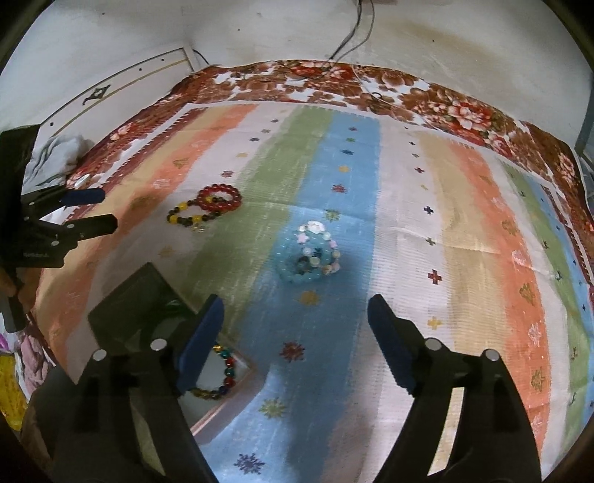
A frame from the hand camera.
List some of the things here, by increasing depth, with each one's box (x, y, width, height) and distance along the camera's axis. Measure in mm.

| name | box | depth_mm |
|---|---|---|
| multicolored bead bracelet | [190, 344, 46, 56] | 171 |
| open jewelry box | [88, 263, 175, 181] | 193 |
| multicolored bead bracelet | [166, 184, 76, 43] | 319 |
| red bead bracelet | [196, 184, 46, 29] | 330 |

